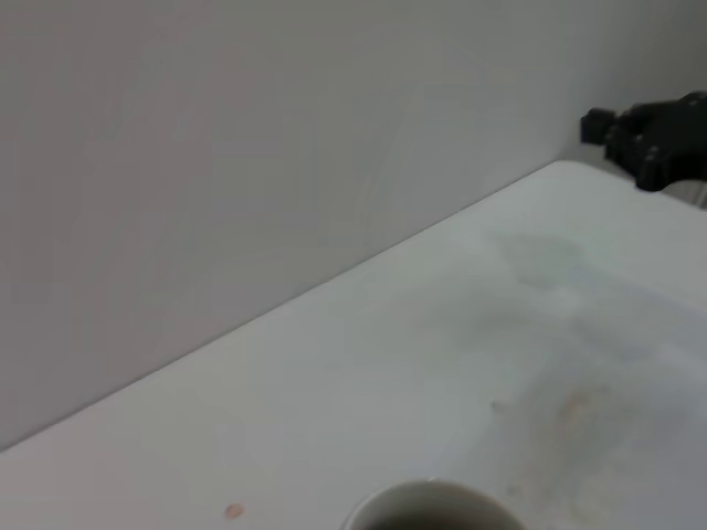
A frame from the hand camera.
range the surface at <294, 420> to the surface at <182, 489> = 8.1 cm
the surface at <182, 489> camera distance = 38.2 cm
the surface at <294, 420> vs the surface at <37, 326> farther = the surface at <294, 420>
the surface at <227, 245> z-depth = 44.6 cm
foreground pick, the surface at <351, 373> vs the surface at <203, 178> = the surface at <203, 178>
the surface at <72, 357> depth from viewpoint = 39.9 cm
